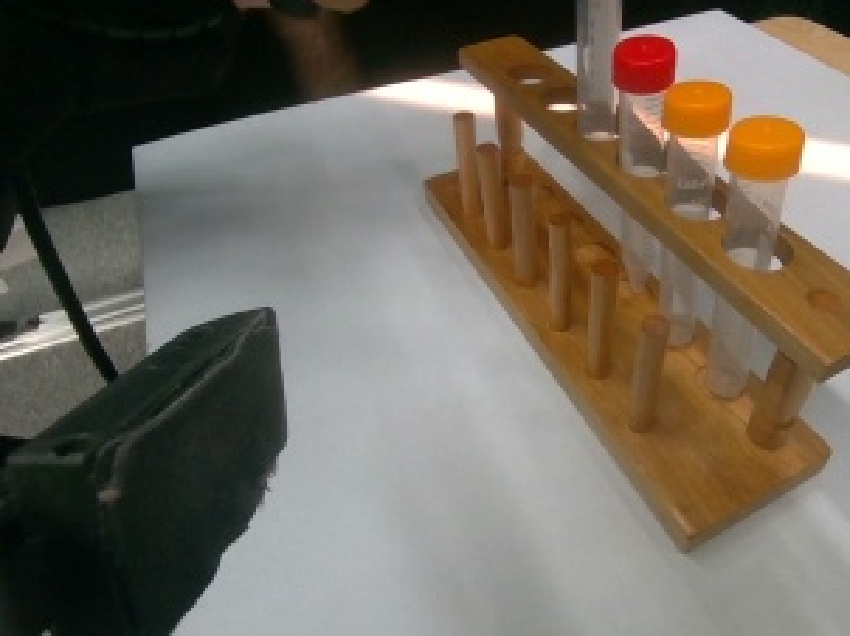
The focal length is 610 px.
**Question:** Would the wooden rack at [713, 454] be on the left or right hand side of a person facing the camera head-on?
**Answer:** left

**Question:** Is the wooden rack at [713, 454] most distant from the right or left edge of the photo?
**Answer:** left

